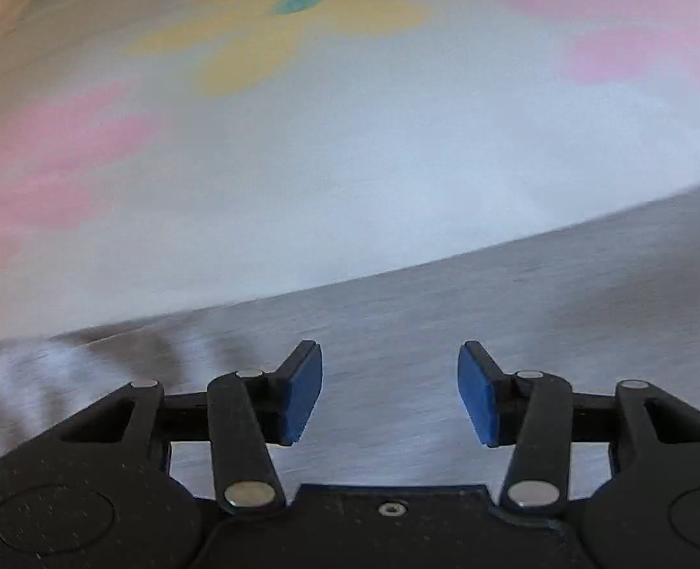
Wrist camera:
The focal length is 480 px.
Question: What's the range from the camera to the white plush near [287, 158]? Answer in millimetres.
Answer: Not in this picture.

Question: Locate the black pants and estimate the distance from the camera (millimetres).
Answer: Not found.

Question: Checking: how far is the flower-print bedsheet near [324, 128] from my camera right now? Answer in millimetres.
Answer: Around 301 mm.

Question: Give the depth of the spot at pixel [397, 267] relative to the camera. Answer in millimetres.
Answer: Around 236 mm.

